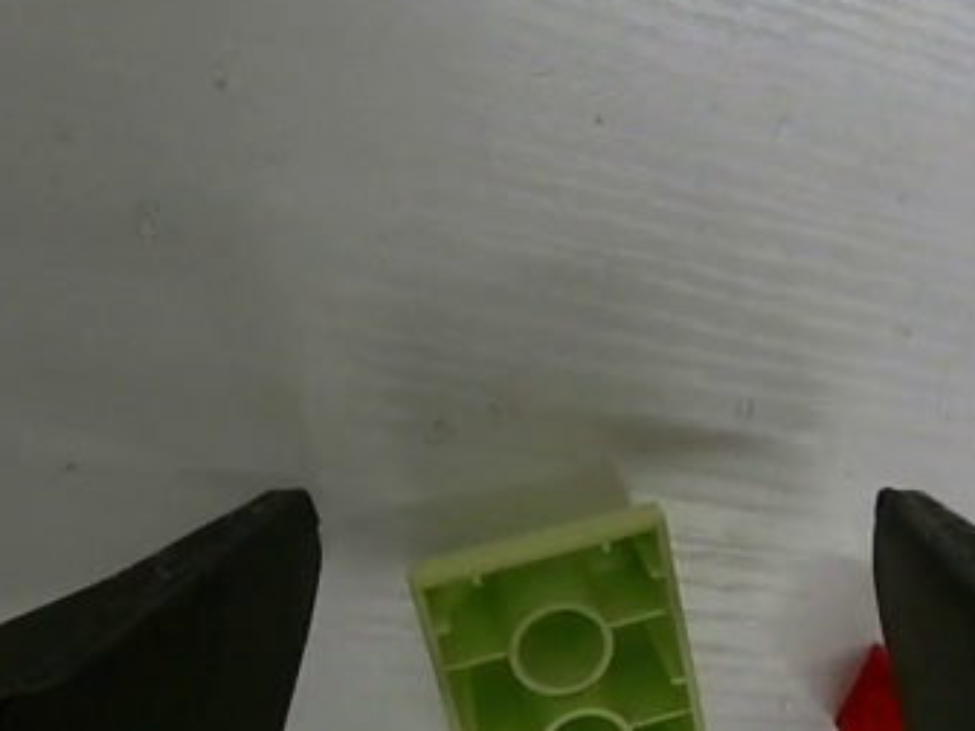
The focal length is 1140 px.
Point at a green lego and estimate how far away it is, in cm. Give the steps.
Pixel: (555, 633)
Opposite edges: (453, 724), (689, 662)
Apparent span = √((689 - 453)² + (724 - 662)²) = 244 px
True span ≈ 3.1 cm
Depth = focal length × true span / apparent span = 1140 × 3.1 / 244 = 14.5 cm
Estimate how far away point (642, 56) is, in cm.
14.1
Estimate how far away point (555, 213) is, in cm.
14.5
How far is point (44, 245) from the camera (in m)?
0.134
